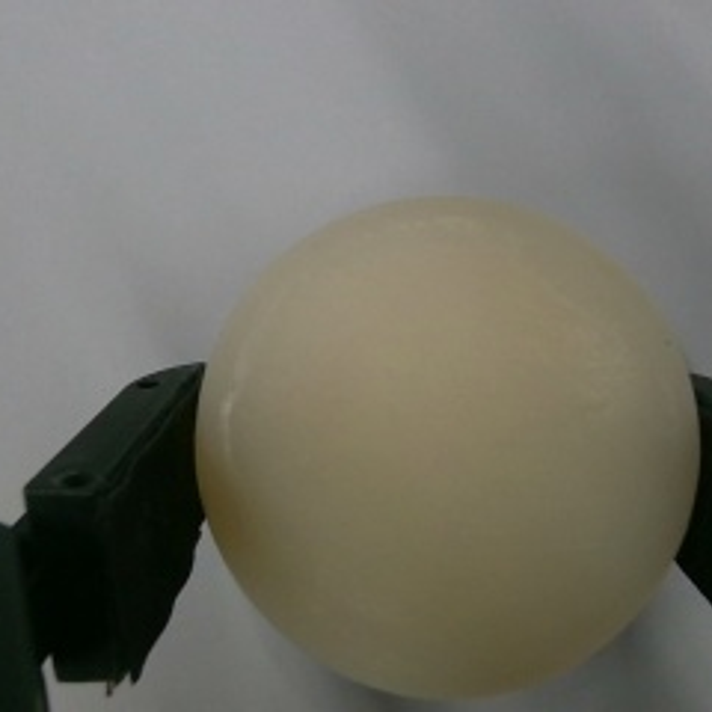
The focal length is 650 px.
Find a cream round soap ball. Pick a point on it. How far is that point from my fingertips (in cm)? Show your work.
Where the fingertips would meet: pixel (414, 393), depth ≈ 11.2 cm
Cream round soap ball: pixel (449, 413), depth ≈ 7.4 cm
Forward = object depth − fingertip depth = 7.4 − 11.2 = -3.8 cm
Right of the fingertips ≈ 0.1 cm
Down from the fingertips ≈ 0.0 cm
Straight-line distance = √(forward² + right² + down²) = √((-3.8)² + 0.1² + 0.0²) = 3.8 cm
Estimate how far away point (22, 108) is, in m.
0.11
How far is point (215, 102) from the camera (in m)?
0.11
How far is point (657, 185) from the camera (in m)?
0.11
